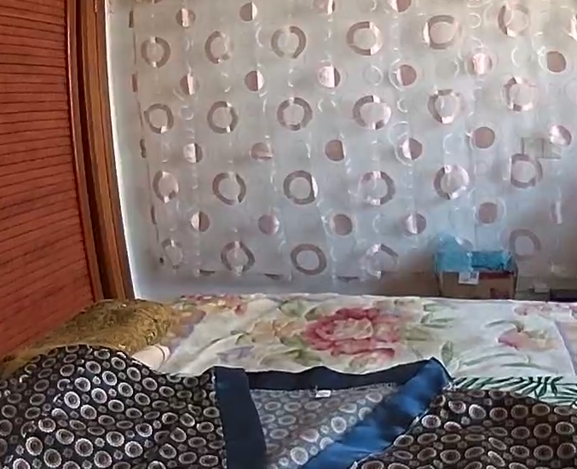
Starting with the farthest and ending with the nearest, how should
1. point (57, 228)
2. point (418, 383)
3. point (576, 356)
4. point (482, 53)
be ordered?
point (482, 53)
point (57, 228)
point (576, 356)
point (418, 383)

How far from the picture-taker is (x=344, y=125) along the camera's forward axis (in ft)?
6.950

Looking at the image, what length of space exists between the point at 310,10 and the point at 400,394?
1.951 m

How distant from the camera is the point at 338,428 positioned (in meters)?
0.408

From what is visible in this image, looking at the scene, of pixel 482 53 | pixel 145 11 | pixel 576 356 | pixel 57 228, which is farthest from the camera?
pixel 145 11

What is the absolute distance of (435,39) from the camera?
1.960 meters

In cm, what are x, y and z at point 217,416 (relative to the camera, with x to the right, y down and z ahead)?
(-6.4, 15.8, 44.8)

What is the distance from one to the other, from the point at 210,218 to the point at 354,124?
742 millimetres

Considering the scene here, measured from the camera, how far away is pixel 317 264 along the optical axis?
224.4 cm

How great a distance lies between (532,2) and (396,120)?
0.754m

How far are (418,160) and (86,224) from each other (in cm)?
127.9

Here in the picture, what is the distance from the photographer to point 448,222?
208.0cm

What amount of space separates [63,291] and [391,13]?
5.170 feet

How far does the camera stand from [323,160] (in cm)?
216.3

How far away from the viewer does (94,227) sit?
4.750ft

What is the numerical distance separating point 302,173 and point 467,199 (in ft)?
2.219

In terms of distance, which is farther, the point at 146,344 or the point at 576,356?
the point at 576,356

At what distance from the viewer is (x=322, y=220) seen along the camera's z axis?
2208 mm

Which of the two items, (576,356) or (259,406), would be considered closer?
(259,406)

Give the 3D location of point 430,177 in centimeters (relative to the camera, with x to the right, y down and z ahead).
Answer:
(55.9, -23.6, 206.9)

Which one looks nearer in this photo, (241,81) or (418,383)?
(418,383)

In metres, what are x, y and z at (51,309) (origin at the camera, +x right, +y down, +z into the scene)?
(-0.602, 0.166, 1.246)

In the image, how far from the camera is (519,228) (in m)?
1.993
